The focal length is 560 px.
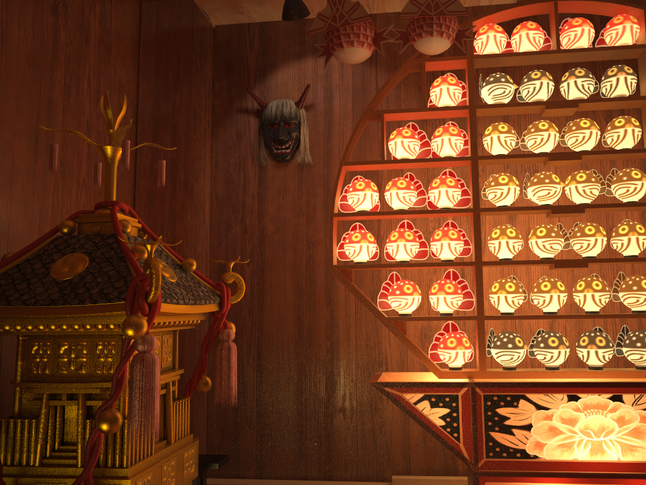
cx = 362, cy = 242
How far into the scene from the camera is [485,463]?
2.06 meters

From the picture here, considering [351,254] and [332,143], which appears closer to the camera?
[351,254]

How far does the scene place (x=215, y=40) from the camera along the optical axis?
3203mm

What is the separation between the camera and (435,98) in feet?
7.86

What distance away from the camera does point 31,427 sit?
4.31ft

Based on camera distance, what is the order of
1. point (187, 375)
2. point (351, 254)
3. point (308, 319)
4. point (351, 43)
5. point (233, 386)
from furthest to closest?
point (308, 319) → point (187, 375) → point (351, 254) → point (351, 43) → point (233, 386)

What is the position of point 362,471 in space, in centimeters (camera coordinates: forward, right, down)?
(284, 0, 116)

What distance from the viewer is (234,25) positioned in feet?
10.5

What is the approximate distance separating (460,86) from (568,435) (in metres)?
1.45

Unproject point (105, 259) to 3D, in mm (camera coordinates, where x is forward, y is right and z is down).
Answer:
(1366, -628, 41)

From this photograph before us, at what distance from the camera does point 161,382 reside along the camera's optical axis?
4.76 feet

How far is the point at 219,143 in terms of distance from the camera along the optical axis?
3128 millimetres

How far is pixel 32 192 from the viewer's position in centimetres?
168

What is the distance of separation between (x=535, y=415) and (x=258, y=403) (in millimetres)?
1488

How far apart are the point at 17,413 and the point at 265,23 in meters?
2.49

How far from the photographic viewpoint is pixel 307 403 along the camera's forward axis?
291 cm

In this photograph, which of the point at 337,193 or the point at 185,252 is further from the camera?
the point at 185,252

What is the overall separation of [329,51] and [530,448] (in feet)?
5.68

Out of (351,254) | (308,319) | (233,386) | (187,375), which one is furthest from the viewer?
(308,319)

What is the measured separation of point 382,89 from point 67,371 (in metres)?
1.64

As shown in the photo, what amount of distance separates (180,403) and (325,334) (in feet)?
4.64

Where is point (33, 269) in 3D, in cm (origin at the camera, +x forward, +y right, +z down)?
(136, -80, 7)

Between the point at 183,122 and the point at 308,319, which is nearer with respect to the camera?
the point at 183,122
